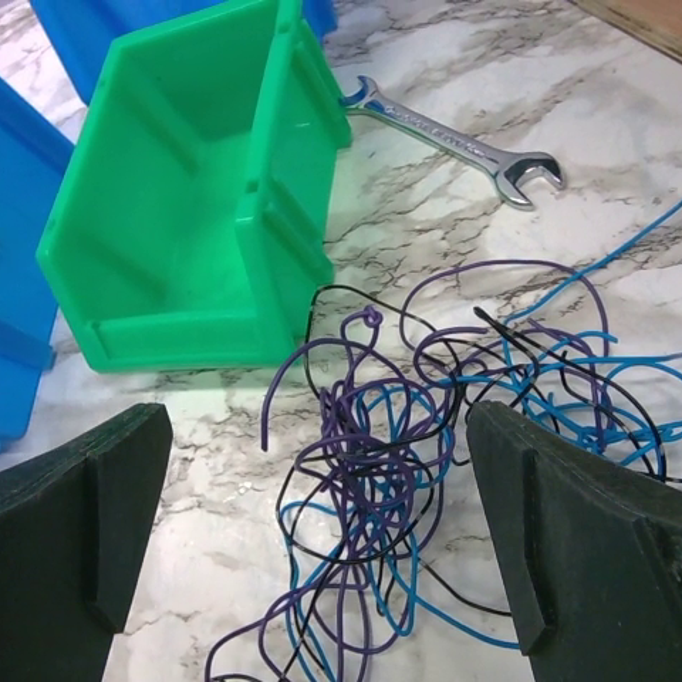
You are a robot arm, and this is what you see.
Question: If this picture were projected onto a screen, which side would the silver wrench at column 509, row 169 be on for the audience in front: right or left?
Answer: right

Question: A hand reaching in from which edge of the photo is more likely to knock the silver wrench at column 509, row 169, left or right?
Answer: right

